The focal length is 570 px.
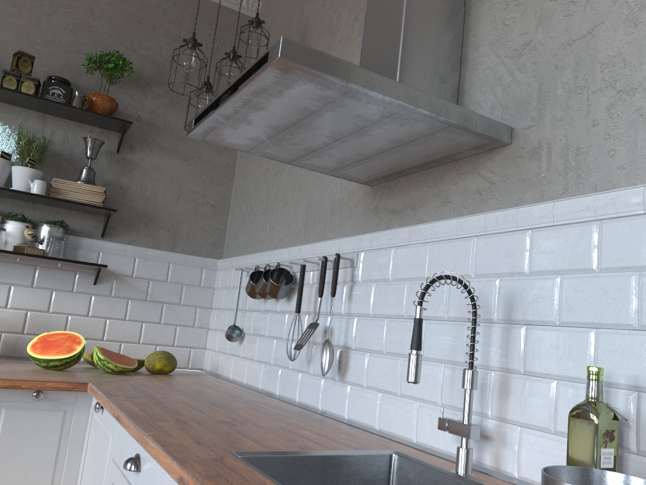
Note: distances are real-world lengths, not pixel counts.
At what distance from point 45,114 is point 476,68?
94.8 inches

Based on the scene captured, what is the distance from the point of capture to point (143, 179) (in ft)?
11.0

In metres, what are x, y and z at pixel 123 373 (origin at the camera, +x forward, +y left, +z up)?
(2.68, 0.93, -0.61)

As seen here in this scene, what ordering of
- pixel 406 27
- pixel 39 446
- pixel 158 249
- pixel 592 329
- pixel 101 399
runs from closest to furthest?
pixel 592 329
pixel 406 27
pixel 101 399
pixel 39 446
pixel 158 249

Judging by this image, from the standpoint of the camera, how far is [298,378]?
232 cm

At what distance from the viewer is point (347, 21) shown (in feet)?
8.57

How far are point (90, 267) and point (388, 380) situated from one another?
6.55ft

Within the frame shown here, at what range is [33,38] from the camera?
3.13m

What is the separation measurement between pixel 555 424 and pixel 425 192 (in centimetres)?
86

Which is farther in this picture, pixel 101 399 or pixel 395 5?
pixel 101 399

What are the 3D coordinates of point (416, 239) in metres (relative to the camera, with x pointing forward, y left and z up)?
(1.80, -0.30, 0.01)

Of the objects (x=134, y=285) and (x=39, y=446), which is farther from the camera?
(x=134, y=285)

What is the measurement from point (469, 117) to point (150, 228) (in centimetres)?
233

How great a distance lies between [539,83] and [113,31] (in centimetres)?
268

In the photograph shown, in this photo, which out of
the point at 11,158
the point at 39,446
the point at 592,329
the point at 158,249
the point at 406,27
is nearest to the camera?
the point at 592,329

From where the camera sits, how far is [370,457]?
4.80 feet

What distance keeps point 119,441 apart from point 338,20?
6.64 ft

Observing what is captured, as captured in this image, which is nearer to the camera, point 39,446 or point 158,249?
point 39,446

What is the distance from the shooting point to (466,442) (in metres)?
1.33

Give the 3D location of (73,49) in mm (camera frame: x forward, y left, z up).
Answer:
(3224, 1386, 1075)

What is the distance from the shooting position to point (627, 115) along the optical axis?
4.13 ft

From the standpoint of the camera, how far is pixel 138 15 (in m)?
3.41

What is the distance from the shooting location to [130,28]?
3386 mm
